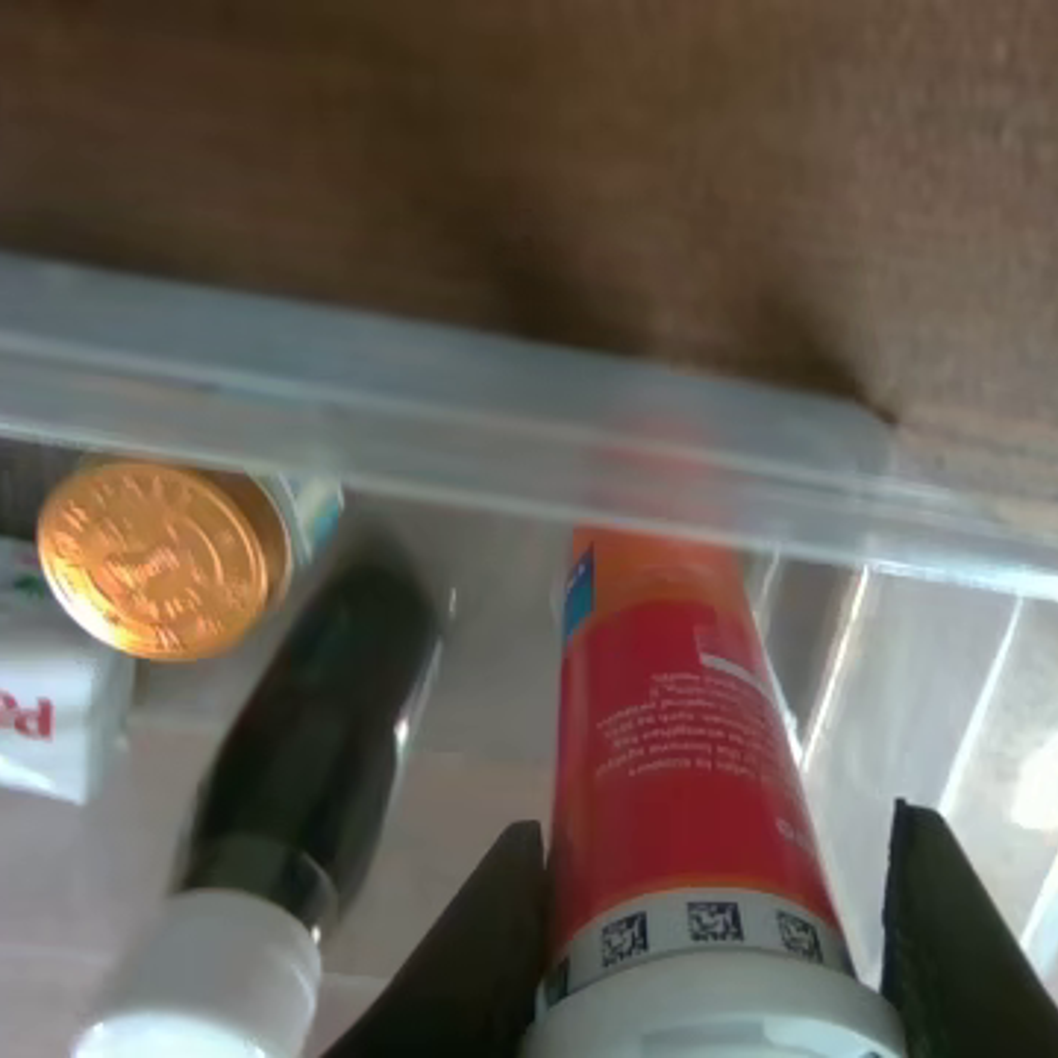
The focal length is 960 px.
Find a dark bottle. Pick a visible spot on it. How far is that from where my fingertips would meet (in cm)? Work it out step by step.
Where the fingertips would meet: at (656, 876), depth ≈ 9.5 cm
Dark bottle: at (213, 985), depth ≈ 13.1 cm
Ahead = object depth − fingertip depth = 13.1 − 9.5 = 3.6 cm
Right of the fingertips ≈ -6.2 cm
Down from the fingertips ≈ 2.9 cm
Distance = √(ahead² + right² + down²) = √(3.6² + (-6.2)² + 2.9²) = 7.7 cm
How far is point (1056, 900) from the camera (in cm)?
14.5
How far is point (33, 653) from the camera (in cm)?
19.7
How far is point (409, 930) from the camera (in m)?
0.278
